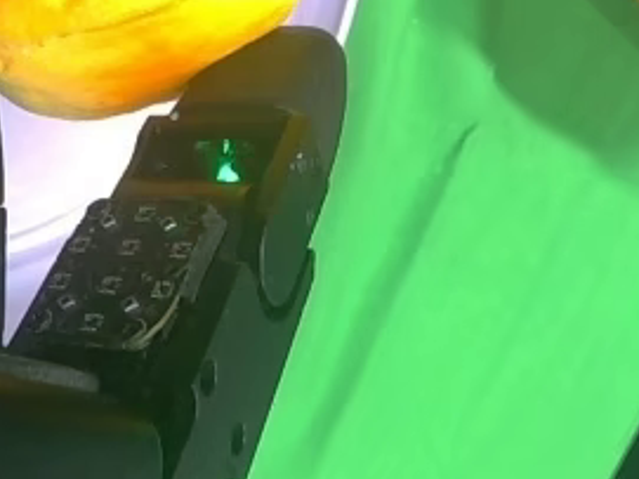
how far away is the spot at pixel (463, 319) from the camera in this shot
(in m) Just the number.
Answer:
0.360
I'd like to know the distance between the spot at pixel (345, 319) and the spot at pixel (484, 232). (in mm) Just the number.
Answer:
66
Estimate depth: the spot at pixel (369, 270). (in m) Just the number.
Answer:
0.315
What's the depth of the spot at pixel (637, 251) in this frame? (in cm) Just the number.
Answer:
42.2
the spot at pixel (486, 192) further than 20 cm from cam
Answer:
yes
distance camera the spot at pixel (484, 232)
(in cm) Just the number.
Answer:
34.8
